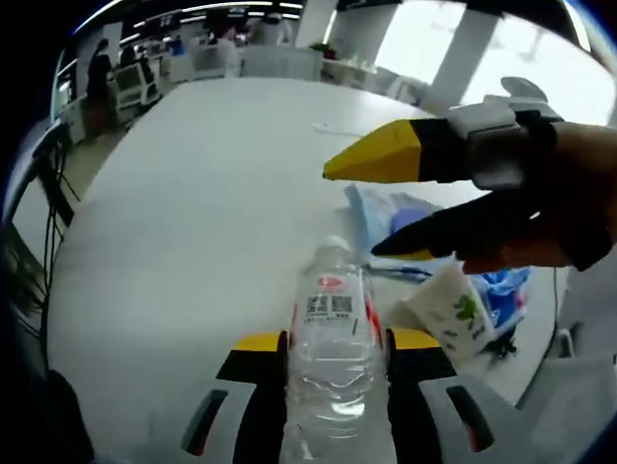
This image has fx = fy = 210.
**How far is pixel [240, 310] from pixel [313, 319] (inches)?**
4 inches

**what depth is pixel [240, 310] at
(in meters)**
0.16 meters

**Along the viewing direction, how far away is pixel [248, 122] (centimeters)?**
39 centimeters

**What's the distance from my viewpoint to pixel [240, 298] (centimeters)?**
17 centimeters

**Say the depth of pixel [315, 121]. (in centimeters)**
44 centimeters

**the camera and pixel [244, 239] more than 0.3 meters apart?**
no

